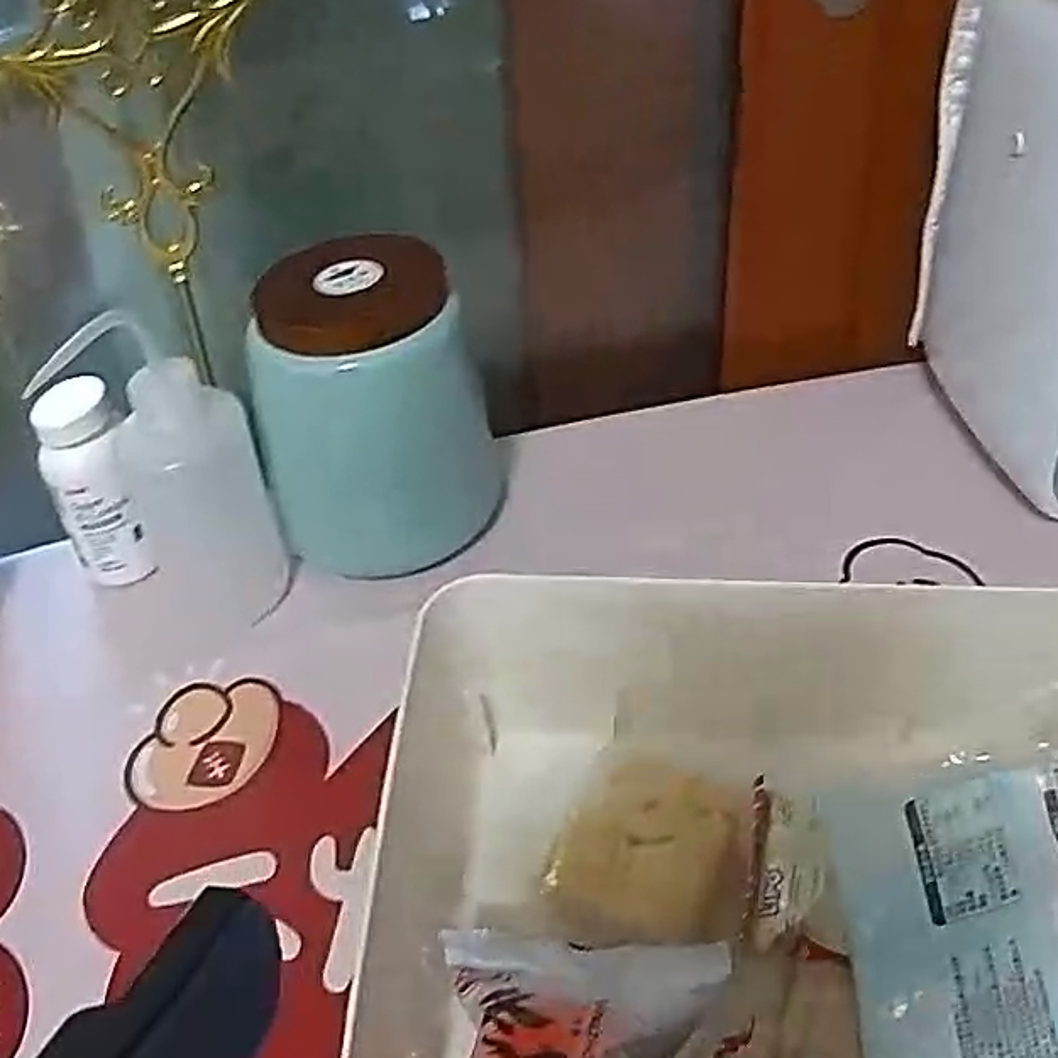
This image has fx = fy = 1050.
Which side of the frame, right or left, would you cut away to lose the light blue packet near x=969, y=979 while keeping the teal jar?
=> Right.
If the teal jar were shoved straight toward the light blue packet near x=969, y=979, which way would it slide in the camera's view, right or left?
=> Right.
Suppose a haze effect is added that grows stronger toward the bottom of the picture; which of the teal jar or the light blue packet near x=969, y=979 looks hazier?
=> The light blue packet.
